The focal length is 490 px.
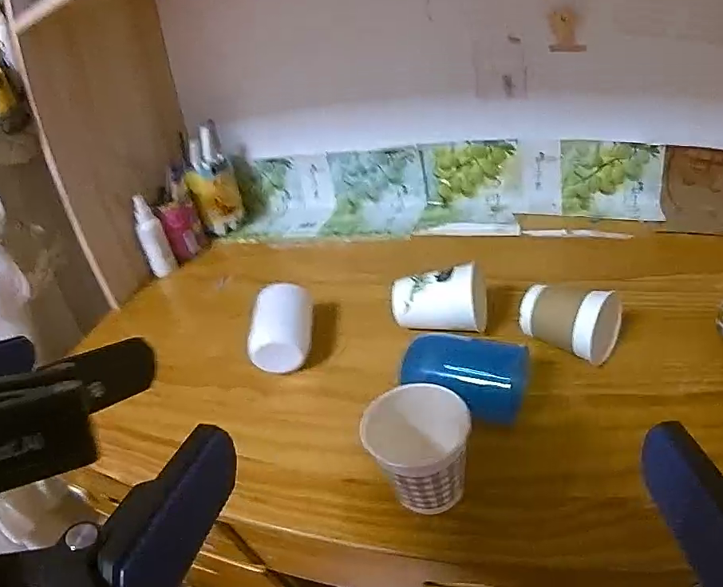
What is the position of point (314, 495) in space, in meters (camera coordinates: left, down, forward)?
(0.043, 0.165, 0.383)

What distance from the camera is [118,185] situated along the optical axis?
68.8 centimetres

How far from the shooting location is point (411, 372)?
0.413m

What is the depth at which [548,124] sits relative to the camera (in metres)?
0.626

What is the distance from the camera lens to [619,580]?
28.0 cm

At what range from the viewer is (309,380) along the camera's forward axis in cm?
49.8

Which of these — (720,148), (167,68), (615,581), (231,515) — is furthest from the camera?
(167,68)

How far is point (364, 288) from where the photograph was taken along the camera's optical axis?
0.613 meters

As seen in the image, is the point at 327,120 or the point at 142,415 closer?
the point at 142,415

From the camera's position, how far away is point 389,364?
492mm

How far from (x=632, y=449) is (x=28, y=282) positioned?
2.505 ft

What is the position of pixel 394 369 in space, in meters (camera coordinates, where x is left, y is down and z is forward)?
(-0.032, 0.075, 0.483)

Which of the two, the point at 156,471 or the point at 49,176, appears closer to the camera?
the point at 156,471

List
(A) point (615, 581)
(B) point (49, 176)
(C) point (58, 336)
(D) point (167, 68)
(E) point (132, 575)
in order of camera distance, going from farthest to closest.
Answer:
(D) point (167, 68) → (C) point (58, 336) → (B) point (49, 176) → (A) point (615, 581) → (E) point (132, 575)

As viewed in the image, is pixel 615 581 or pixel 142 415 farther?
pixel 142 415

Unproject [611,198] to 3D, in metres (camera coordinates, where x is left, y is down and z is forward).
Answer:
(-0.367, -0.141, 0.654)

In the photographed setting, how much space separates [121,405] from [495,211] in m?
0.573

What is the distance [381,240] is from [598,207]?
0.325 meters

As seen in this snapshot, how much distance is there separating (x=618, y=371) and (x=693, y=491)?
37.6 cm

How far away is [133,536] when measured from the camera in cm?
7.8

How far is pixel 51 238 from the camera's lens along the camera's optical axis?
640mm

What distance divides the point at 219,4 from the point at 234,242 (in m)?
0.392

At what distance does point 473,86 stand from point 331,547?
0.591 meters
